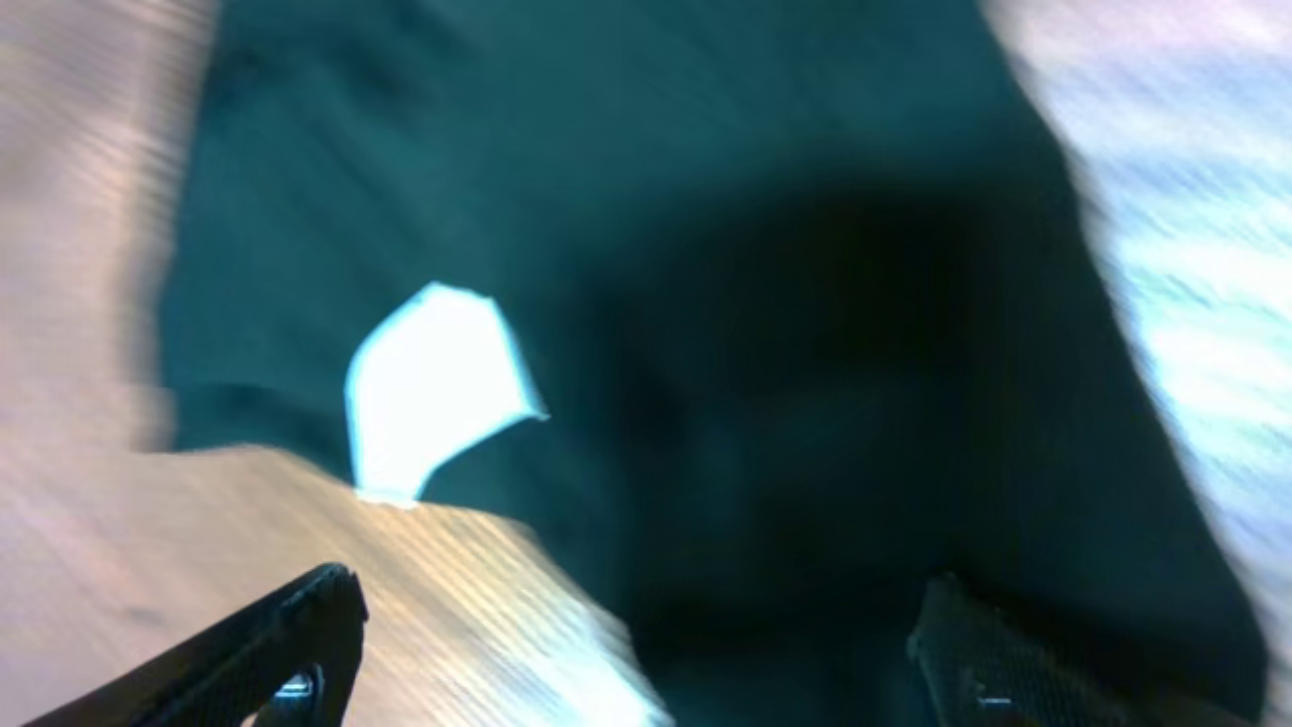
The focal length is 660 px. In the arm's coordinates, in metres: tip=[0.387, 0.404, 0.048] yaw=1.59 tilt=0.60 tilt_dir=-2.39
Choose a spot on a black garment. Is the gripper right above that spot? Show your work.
Black garment: at (741, 188)
Going straight down, the gripper lands at: (737, 526)
Offset right in the picture ≈ 0.000 m
Offset up in the picture ≈ 0.072 m
Picture right, in the arm's axes = (cos(yaw), sin(yaw)) = (cos(1.59), sin(1.59)) = (-0.019, 1.000)
Picture up, in the arm's axes = (-sin(yaw), cos(yaw)) = (-1.000, -0.019)
Move = offset right * picture right + offset up * picture up = 0.000 * (-0.019, 1.000) + 0.072 * (-1.000, -0.019) = (-0.072, -0.001) m
Target = tip + move = (0.387, 0.404) + (-0.072, -0.001) = (0.315, 0.403) m
Distance to move = sqrt((-0.072)^2 + (-0.001)^2) = 0.072 m
Lined up (within 0.02 m)? 0.072 >= 0.02, so no
